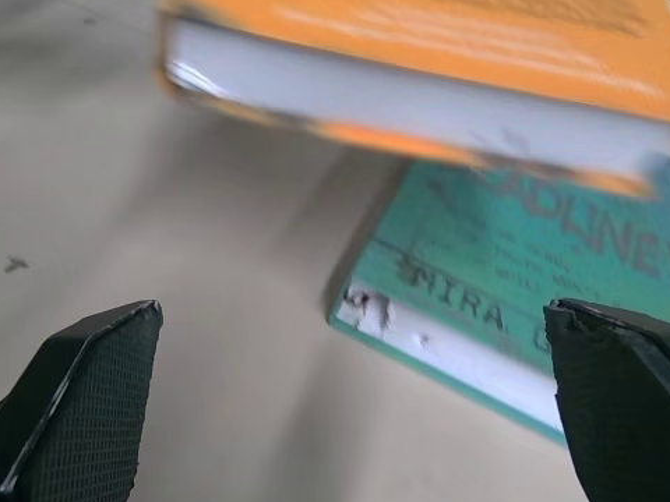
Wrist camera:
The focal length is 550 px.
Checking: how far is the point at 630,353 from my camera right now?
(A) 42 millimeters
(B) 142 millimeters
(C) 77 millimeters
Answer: (C) 77 millimeters
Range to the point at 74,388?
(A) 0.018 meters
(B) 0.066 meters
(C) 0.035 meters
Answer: (B) 0.066 meters
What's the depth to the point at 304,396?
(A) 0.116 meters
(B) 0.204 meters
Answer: (B) 0.204 meters
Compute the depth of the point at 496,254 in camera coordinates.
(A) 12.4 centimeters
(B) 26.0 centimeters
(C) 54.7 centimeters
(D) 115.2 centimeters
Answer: (B) 26.0 centimeters
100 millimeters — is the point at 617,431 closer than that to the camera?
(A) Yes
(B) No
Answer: (A) Yes
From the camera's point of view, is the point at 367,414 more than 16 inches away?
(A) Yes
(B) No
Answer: (B) No
